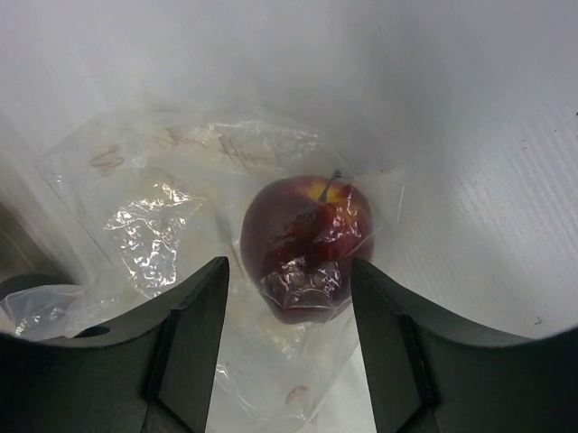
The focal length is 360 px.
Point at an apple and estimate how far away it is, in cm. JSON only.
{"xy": [308, 225], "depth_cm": 18.0}
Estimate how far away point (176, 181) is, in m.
0.281
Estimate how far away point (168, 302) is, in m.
0.095
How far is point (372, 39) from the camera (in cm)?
21.0
